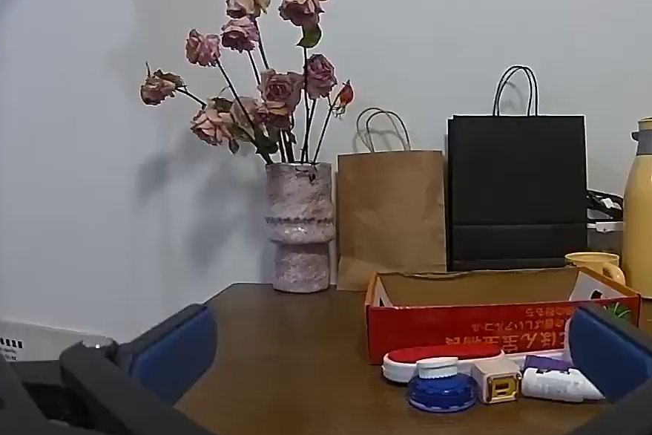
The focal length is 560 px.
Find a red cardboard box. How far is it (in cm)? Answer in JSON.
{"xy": [518, 312], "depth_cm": 60.6}
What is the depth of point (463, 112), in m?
1.100
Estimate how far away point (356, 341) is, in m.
0.698
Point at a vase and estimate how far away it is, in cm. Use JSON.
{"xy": [300, 225], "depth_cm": 98.4}
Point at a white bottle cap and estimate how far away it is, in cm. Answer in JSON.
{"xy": [432, 365], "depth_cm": 50.9}
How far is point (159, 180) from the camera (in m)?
1.117
